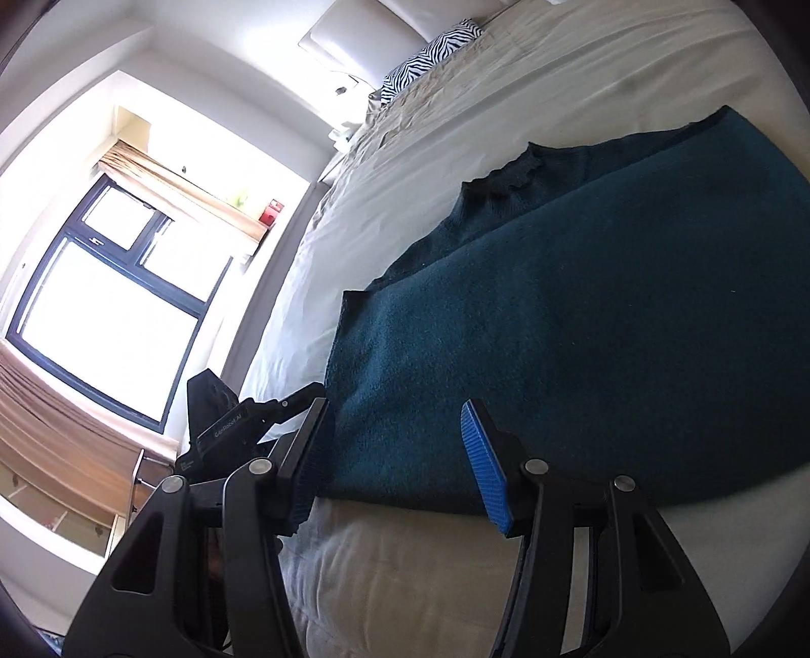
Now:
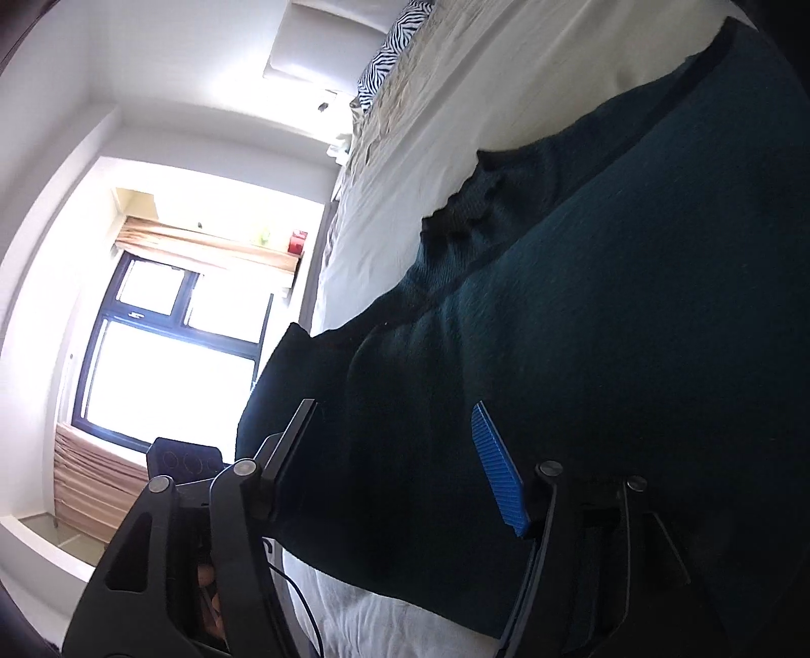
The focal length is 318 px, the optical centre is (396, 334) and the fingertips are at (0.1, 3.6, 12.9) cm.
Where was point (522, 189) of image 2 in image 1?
[558, 173]
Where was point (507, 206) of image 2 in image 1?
[544, 182]
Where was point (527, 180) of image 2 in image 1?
[563, 169]
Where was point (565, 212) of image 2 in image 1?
[587, 190]
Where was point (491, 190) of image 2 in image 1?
[533, 170]
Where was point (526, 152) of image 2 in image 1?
[565, 151]
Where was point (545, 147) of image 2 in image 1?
[582, 150]
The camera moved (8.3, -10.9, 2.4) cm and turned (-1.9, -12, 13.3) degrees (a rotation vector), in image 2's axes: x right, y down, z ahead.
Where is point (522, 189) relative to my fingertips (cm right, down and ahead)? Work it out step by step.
Match in image 1: (558, 173)
Lens distortion: too large to triangulate
Depth ≈ 19.1 cm
Right of the camera ≈ 8.7 cm
Down from the camera ≈ -10.1 cm
From the fingertips = (right, down, depth) - fingertips = (8.7, -10.1, 19.1) - (0.1, 3.6, 12.9) = (8.6, -13.7, 6.2) cm
Between the fingers? no
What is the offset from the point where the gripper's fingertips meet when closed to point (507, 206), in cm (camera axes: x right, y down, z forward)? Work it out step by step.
Match in image 1: (544, 182)
Lens distortion: too large to triangulate
Depth ≈ 20.1 cm
Right of the camera ≈ 7.8 cm
Down from the camera ≈ -9.0 cm
From the fingertips = (right, down, depth) - fingertips = (7.8, -9.0, 20.1) - (0.1, 3.6, 12.9) = (7.7, -12.6, 7.2) cm
Between the fingers? no
